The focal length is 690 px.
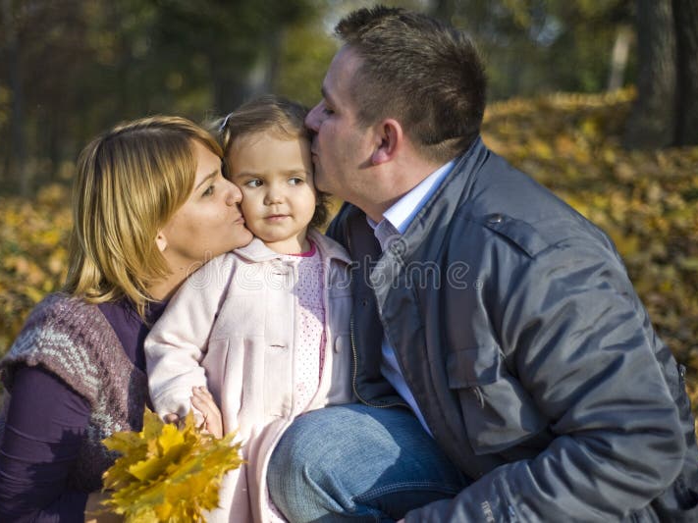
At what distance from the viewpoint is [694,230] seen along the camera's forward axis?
187 inches

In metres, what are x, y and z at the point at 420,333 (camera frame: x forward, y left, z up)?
(1.96, -0.20, -0.20)

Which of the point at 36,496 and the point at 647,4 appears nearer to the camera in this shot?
the point at 36,496

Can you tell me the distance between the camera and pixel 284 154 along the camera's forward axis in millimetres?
2295

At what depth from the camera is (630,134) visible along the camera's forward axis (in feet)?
23.3

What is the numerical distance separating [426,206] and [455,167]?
167 mm

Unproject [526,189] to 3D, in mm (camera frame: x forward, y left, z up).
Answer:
(1970, -502, 202)

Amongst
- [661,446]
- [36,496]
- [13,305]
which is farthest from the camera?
[13,305]

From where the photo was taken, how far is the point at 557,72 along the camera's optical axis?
2885cm

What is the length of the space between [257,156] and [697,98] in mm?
5586

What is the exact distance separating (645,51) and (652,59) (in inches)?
5.0

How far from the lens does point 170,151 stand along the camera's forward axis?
2.17m

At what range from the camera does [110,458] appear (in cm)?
212

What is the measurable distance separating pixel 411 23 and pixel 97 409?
151 cm

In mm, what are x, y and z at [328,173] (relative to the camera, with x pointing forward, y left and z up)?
(2286, 68, 291)

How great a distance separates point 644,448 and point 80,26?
20.8m

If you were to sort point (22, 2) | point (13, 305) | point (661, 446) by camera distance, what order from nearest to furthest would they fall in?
point (661, 446) → point (13, 305) → point (22, 2)

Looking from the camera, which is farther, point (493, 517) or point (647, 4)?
point (647, 4)

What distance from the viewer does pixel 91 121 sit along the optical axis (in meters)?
28.3

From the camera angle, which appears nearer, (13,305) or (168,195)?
(168,195)

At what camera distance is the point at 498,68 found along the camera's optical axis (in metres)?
35.1

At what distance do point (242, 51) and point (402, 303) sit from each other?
34.8 feet

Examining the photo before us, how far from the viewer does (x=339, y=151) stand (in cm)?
224
